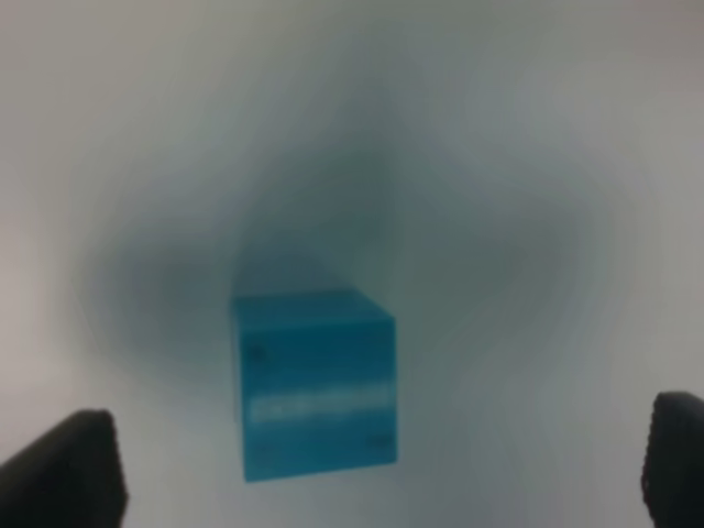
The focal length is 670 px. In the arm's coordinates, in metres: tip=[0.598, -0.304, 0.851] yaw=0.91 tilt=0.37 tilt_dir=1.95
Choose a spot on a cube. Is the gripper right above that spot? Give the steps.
Cube: pixel (316, 358)
Going straight down, the gripper lands at: (327, 379)
Gap right in the image ≈ -0.003 m
Gap up in the image ≈ 0.005 m
Image right, in the arm's axes = (cos(yaw), sin(yaw)) = (cos(0.91), sin(0.91)) = (0.614, 0.790)
Image up, in the arm's axes = (-sin(yaw), cos(yaw)) = (-0.790, 0.614)
Move = gap right × image right + gap up × image up = -0.003 × (0.614, 0.790) + 0.005 × (-0.790, 0.614) = (-0.006, 0.001) m
Goal = tip + move = (0.598, -0.304) + (-0.006, 0.001) = (0.592, -0.303) m
Distance to move = √((-0.006)² + 0.001²) = 0.006 m
Lined up (within 0.02 m)? 0.006 < 0.02, so yes
